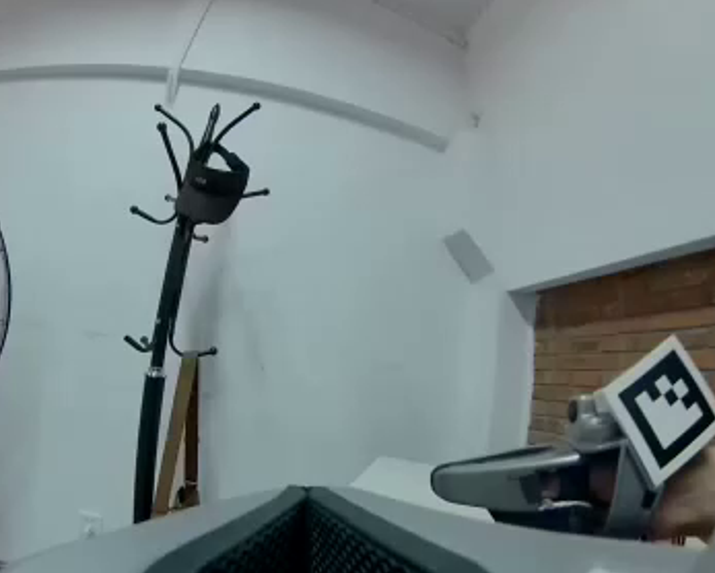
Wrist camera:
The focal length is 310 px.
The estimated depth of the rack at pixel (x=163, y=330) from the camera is 62.8 centimetres.
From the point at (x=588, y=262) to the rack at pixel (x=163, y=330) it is 121.8 centimetres.
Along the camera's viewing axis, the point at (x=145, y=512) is 51.5 centimetres out.
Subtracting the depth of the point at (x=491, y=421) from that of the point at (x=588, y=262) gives -16.4 centimetres.
